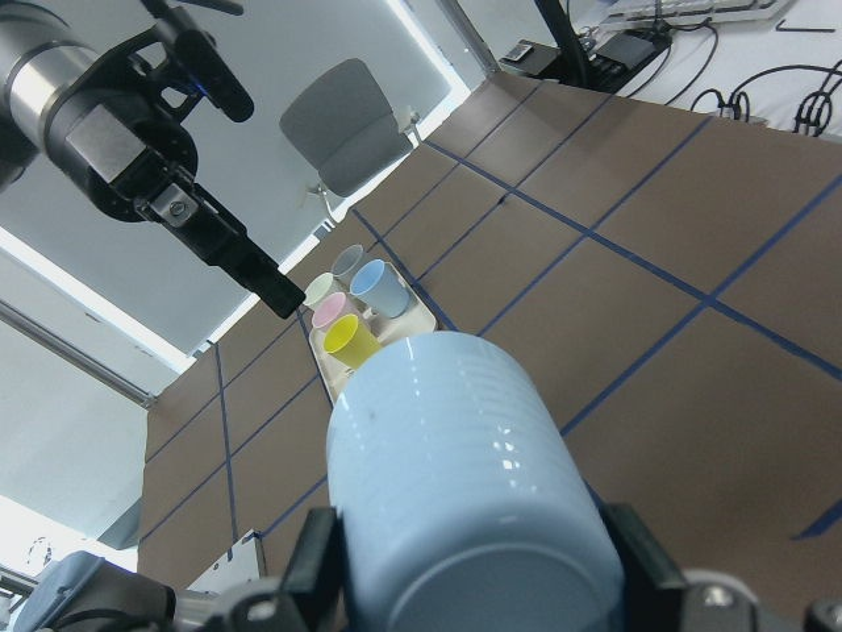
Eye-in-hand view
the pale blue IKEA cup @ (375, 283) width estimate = 64 mm
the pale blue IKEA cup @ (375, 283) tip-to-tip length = 109 mm
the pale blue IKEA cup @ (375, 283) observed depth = 1005 mm
